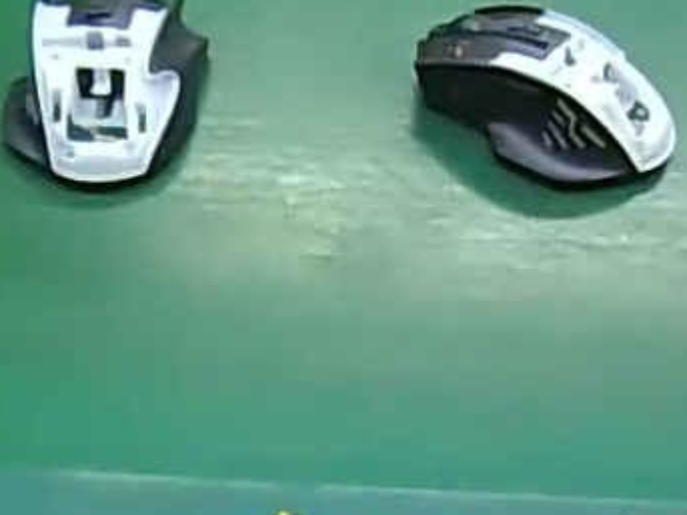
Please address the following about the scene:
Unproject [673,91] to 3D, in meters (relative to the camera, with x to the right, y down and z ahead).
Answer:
(0.237, -0.119, 0.826)

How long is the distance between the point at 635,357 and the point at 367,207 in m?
0.125

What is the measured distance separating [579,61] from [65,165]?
0.216m

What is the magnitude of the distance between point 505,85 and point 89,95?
17.0cm

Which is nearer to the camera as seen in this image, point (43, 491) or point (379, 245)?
point (43, 491)

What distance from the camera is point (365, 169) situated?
0.493 m

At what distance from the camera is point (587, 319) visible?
18.04 inches

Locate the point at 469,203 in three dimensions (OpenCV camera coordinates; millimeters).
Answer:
(53, -23, 484)

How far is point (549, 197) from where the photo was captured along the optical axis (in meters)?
0.503

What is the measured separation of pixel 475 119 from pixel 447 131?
0.062 ft

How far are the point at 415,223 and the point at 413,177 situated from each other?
0.032m

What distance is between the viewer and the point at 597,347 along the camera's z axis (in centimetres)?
46.0

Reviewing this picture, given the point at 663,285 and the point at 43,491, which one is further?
the point at 663,285

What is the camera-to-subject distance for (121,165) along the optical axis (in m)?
0.478

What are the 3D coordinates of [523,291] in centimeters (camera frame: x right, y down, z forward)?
(7.1, 1.3, 45.5)

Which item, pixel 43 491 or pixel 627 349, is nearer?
pixel 43 491

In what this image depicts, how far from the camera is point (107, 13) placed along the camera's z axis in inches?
19.62

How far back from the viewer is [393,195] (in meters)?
0.483

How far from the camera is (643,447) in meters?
0.466

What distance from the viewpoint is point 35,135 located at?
482 mm

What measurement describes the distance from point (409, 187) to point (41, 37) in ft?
0.524
